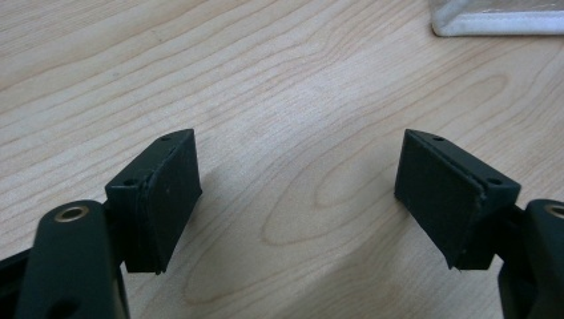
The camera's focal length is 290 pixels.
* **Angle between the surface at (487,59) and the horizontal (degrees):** 0 degrees
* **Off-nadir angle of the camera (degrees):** 24 degrees
